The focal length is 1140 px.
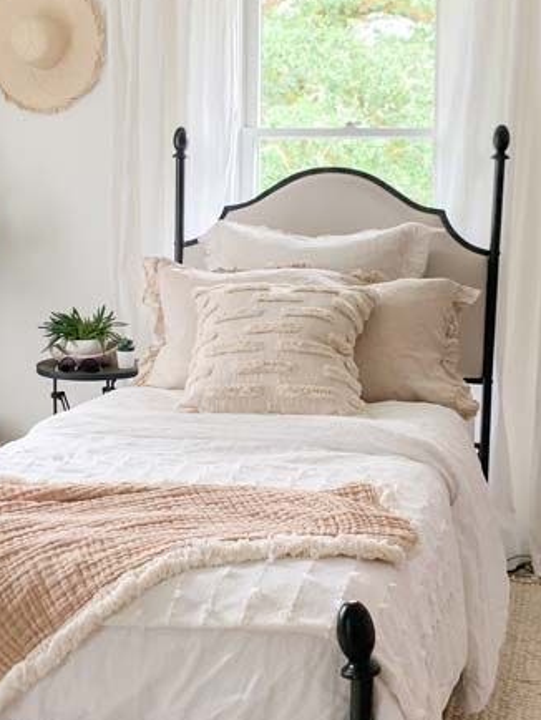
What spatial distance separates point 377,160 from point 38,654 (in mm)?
2765

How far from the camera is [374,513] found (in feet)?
6.92

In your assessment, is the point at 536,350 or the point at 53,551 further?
the point at 536,350

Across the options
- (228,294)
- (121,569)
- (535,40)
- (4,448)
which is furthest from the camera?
(535,40)

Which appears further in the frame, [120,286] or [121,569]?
[120,286]

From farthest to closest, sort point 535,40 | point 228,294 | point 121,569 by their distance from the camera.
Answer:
point 535,40 → point 228,294 → point 121,569

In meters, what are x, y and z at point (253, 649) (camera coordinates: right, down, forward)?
(-0.03, 0.44, 1.71)

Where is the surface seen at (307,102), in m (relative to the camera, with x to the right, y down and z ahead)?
(0.14, -0.95, 4.20)

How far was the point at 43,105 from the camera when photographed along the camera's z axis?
439cm

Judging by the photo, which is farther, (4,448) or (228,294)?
(228,294)

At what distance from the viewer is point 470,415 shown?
331cm

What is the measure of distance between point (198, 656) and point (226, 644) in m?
0.05

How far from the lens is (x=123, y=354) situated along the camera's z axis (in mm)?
4290

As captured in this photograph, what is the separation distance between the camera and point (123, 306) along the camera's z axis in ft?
14.0

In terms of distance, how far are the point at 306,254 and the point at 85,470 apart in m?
1.34

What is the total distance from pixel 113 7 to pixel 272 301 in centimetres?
169

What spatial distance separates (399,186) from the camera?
4.15m

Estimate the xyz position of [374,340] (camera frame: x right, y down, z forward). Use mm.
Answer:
(292, -54, 3213)

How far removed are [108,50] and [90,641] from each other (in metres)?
2.98

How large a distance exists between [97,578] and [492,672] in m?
1.21

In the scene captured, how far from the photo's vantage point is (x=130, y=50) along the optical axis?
4174mm

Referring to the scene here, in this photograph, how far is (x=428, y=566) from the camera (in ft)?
7.01

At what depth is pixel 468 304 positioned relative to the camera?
3.49 metres
